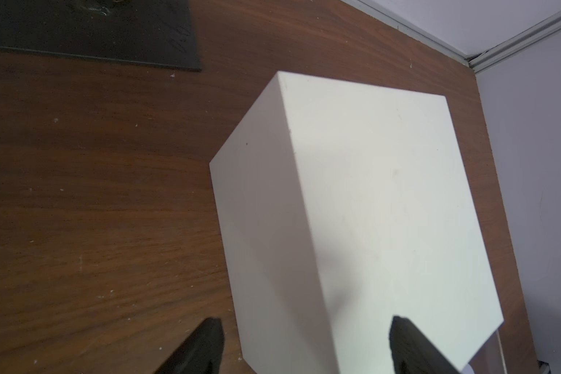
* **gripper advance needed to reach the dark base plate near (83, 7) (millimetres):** 170
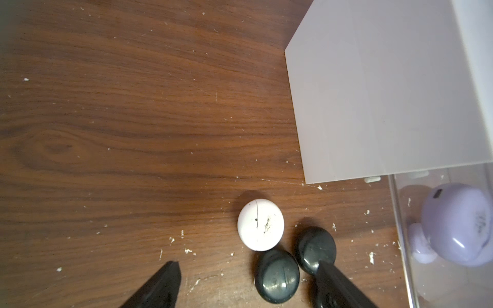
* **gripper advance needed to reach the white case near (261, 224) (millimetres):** 66
